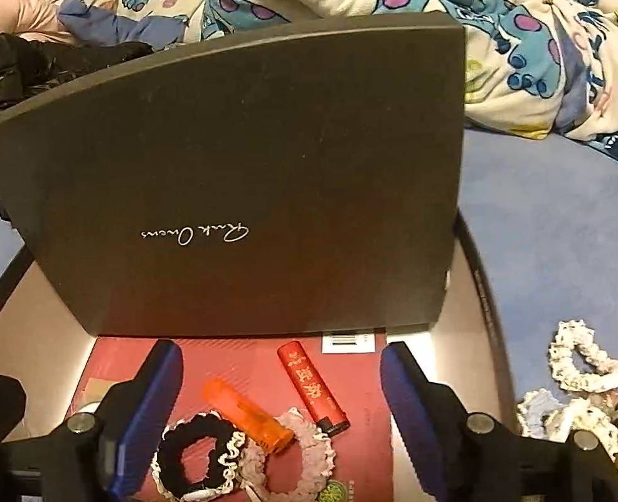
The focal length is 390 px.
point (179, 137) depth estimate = 184 millimetres
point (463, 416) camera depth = 79 millimetres
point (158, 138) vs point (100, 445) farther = point (158, 138)
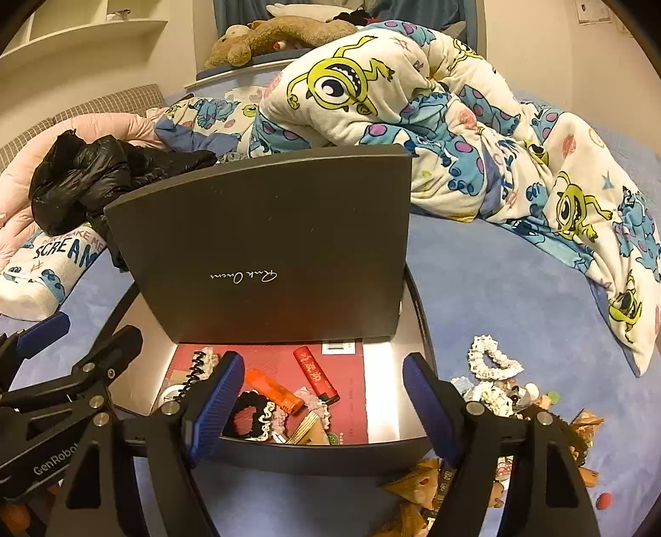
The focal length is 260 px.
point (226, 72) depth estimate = 1000 millimetres
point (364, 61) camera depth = 421 millimetres
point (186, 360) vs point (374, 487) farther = point (186, 360)
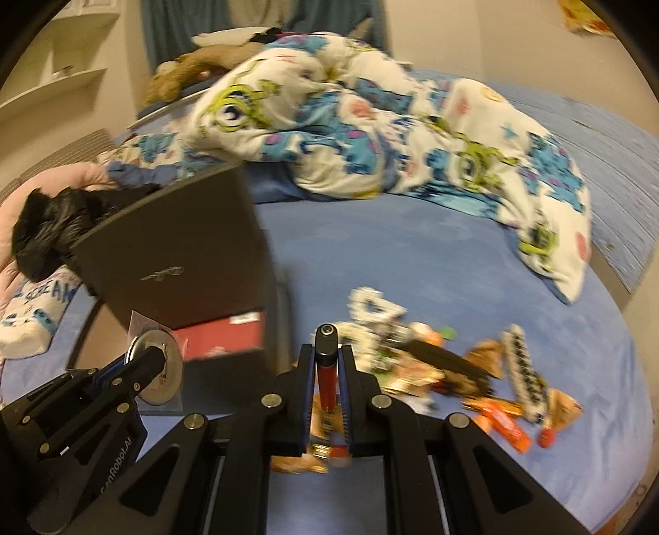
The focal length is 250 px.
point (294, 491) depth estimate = 196 millimetres
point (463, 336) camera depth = 305 millimetres
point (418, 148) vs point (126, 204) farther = point (126, 204)
